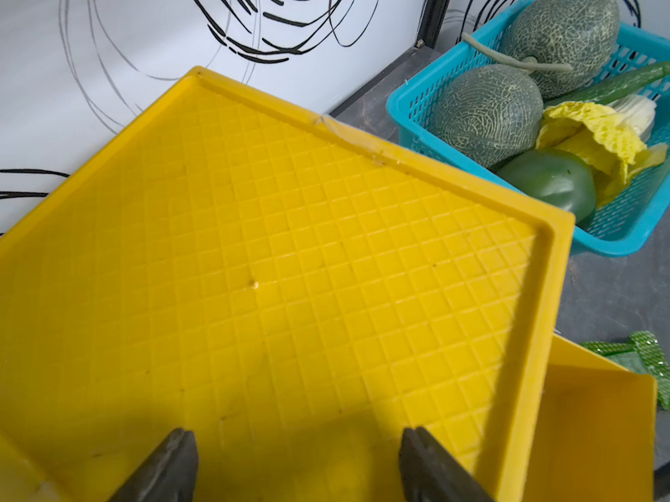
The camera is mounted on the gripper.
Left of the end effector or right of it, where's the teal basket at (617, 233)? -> right
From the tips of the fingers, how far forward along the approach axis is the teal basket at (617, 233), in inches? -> 7.9
